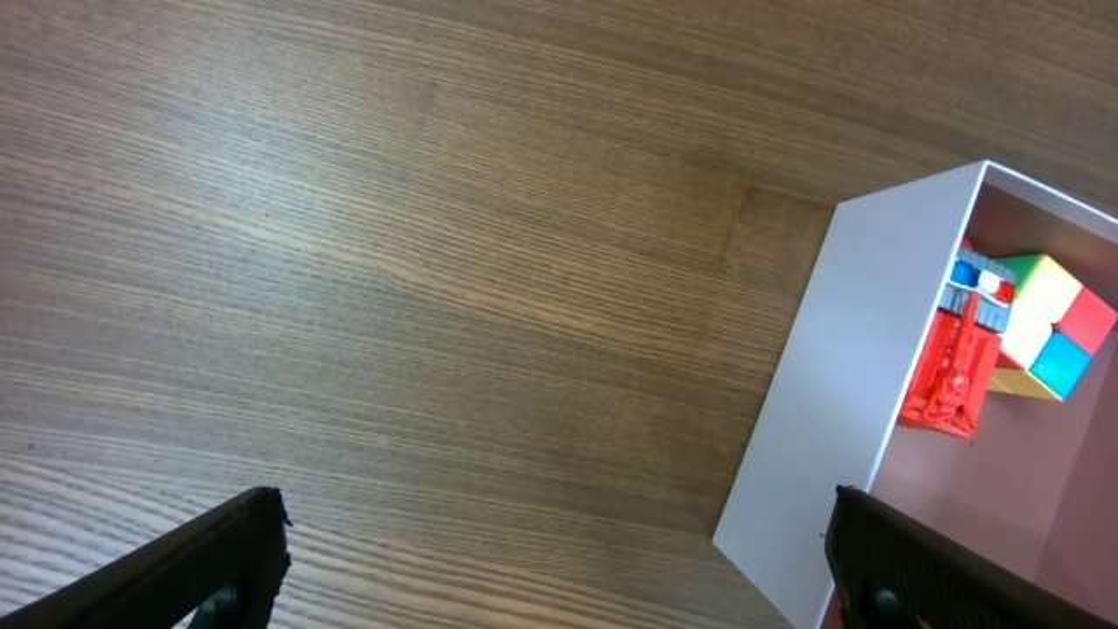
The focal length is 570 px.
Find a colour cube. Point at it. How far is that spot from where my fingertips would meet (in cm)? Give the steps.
Where the fingertips would meet: at (555, 517), depth ≈ 9.5 cm
Colour cube: at (1061, 320), depth ≈ 25.7 cm
Forward = object depth − fingertip depth = 25.7 − 9.5 = 16.2 cm
Right of the fingertips ≈ 23.0 cm
Down from the fingertips ≈ -3.2 cm
Total distance = √(forward² + right² + down²) = √(16.2² + 23.0² + (-3.2)²) = 28.3 cm
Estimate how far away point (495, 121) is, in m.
0.278
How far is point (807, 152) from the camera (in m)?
0.297
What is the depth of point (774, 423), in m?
0.277
